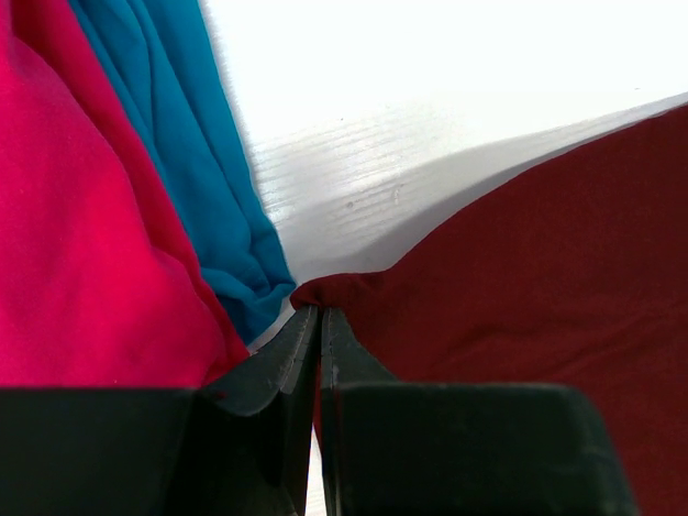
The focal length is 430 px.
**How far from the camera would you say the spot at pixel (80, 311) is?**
Estimated at 124 millimetres.

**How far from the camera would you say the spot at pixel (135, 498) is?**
Estimated at 28 millimetres.

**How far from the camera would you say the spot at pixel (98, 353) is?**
Estimated at 128 millimetres.

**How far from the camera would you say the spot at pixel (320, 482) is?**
Estimated at 61 millimetres.

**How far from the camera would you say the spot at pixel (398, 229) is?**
Estimated at 209 millimetres.

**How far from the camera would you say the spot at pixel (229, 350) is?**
Estimated at 167 millimetres.

